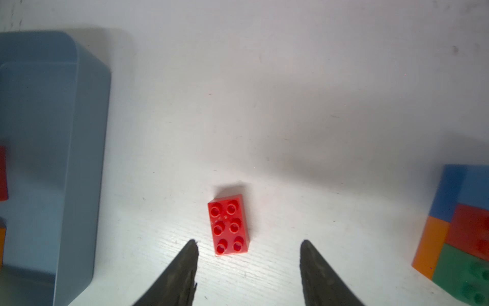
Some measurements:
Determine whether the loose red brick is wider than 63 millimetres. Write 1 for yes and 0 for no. 0
